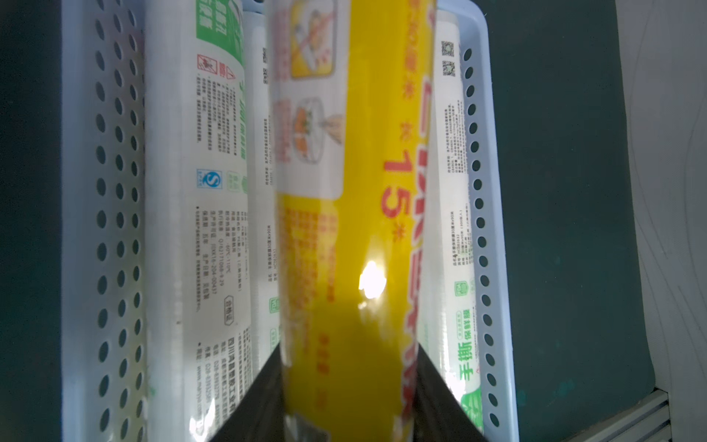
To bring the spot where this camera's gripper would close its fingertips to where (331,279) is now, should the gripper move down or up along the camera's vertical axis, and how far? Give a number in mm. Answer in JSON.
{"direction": "up", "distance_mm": 36}

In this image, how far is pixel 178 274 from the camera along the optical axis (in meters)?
0.113

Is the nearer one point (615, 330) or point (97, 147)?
point (97, 147)

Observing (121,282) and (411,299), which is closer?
(411,299)

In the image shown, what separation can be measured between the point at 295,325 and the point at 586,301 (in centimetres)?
47.5

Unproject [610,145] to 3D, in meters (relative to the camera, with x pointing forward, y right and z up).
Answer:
(0.401, 0.423, 0.102)

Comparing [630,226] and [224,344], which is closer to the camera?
[224,344]

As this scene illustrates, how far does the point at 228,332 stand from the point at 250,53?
0.529ft

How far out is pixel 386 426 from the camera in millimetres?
64

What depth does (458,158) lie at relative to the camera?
174 millimetres

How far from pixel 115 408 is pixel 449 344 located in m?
0.188

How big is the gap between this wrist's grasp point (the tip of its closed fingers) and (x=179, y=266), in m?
0.084

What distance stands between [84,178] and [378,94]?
13.9 cm

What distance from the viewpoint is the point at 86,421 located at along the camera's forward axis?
10.8 cm

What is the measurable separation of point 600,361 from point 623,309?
0.092m

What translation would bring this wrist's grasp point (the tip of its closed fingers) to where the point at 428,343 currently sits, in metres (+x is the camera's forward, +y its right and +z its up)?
(0.073, 0.053, -0.032)

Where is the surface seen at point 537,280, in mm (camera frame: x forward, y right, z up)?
(327, 249, -83)

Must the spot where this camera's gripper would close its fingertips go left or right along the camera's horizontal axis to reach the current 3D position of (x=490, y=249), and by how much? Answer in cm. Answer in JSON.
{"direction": "right", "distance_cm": 11.0}

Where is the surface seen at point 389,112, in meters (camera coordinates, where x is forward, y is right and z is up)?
(0.055, 0.009, 0.021)

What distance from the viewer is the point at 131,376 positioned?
13.7cm

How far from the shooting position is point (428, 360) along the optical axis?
0.082 metres

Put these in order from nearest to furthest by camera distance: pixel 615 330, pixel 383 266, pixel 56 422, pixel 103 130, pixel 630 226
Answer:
pixel 383 266, pixel 56 422, pixel 103 130, pixel 615 330, pixel 630 226

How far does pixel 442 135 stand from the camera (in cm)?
17.3

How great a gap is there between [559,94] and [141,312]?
52.6cm

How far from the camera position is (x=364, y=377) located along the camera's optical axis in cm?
6.1

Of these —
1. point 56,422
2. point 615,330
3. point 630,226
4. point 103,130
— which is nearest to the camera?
point 56,422

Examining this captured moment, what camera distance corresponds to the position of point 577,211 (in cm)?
36.3
